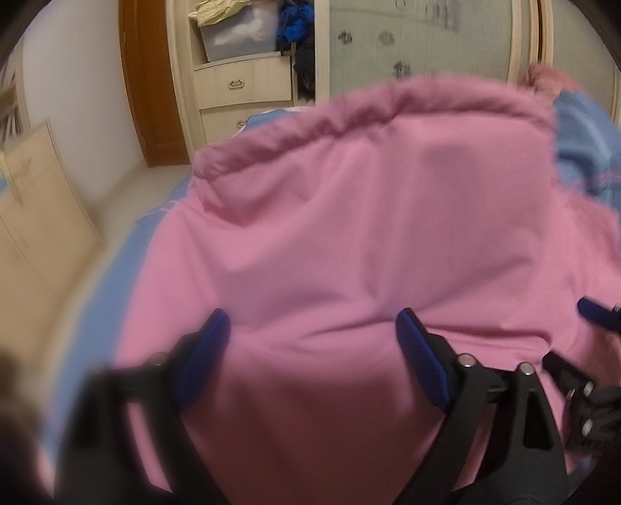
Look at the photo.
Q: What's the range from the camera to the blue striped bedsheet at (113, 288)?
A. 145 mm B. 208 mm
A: B
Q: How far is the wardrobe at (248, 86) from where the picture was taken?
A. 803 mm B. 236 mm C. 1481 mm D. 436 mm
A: A
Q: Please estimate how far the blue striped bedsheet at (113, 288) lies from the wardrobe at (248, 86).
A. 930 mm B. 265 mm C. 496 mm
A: A
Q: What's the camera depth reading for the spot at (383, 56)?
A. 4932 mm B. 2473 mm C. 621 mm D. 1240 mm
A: C
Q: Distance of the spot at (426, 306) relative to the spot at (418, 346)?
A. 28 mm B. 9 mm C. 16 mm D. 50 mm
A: A
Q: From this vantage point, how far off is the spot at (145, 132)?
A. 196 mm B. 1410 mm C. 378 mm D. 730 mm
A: B
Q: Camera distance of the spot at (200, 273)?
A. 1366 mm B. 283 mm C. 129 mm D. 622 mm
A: C
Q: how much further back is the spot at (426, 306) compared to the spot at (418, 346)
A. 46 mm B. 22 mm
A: B
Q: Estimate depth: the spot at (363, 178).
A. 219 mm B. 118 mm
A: B
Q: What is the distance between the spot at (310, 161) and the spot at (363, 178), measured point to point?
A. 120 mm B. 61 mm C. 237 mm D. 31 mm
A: D
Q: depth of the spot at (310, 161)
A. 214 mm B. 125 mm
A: B
